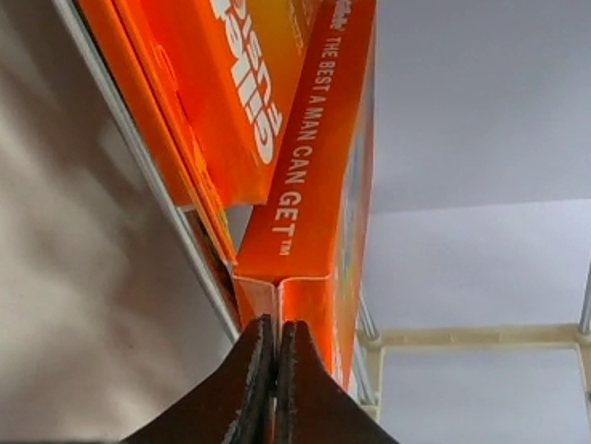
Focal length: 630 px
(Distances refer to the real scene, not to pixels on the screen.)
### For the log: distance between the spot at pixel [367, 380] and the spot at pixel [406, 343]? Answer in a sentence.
The vector from the spot at pixel [367, 380] to the spot at pixel [406, 343] has a length of 2.1in.

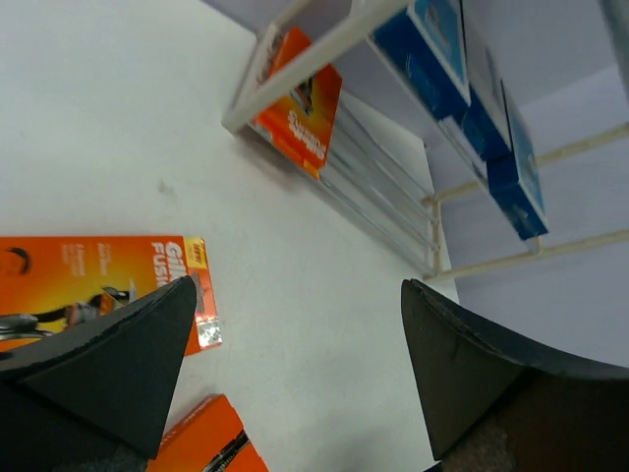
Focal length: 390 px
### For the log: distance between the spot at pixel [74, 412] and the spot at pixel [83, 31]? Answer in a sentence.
The vector from the spot at pixel [74, 412] to the spot at pixel [83, 31] has a length of 14.8in.

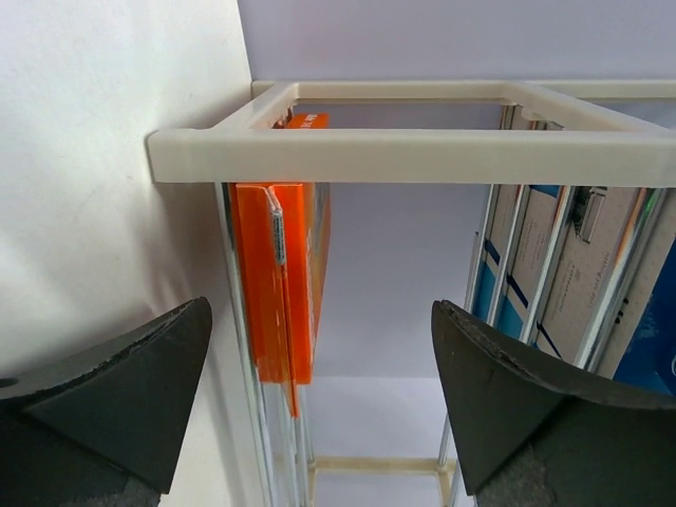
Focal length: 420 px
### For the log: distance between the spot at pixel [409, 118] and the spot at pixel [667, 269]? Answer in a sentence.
The vector from the spot at pixel [409, 118] to the spot at pixel [667, 269] has a length of 8.5in.

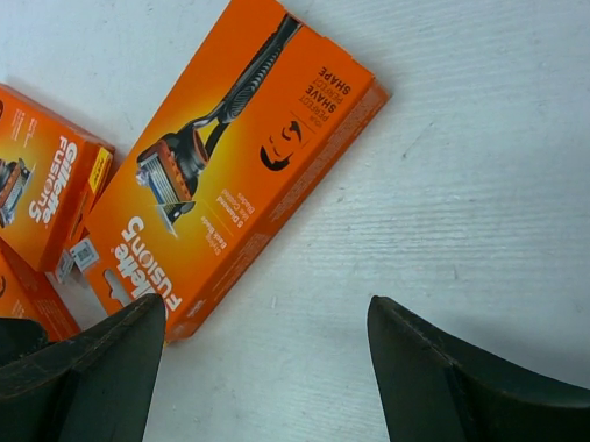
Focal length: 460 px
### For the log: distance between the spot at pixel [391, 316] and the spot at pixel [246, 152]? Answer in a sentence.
The vector from the spot at pixel [391, 316] to the spot at pixel [246, 152] has a length of 5.3in.

